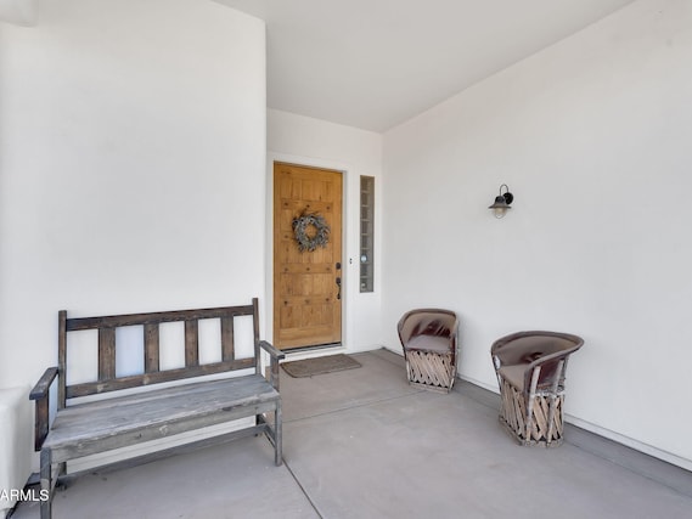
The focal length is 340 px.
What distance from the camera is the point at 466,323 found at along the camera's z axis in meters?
3.42

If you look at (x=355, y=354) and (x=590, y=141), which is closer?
(x=590, y=141)

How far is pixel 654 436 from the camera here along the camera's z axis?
6.97ft

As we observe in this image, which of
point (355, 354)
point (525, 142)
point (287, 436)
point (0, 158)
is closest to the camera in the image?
point (0, 158)

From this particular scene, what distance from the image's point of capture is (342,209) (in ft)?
14.8

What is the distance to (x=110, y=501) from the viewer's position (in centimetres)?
178

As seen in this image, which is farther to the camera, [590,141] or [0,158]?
[590,141]

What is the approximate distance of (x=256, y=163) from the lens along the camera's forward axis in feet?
8.24

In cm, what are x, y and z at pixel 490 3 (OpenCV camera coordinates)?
(97, -172, 227)

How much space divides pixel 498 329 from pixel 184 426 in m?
2.61

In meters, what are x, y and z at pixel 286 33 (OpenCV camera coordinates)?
(-0.46, -1.75, 2.65)

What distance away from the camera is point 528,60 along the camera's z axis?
2855 millimetres

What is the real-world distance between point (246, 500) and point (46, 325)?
4.80 feet

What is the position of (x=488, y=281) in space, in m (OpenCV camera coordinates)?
(1.35, 0.21, 3.21)

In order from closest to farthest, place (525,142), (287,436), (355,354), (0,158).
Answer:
(0,158), (287,436), (525,142), (355,354)

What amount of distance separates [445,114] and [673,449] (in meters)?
3.32

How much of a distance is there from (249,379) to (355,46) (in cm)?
270

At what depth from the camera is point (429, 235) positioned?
3896 millimetres

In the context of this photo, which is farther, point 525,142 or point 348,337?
point 348,337

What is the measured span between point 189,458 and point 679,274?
3.23 metres

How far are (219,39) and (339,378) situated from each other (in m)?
3.13

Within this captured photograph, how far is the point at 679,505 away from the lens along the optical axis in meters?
1.75

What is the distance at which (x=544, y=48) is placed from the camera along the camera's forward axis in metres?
2.72
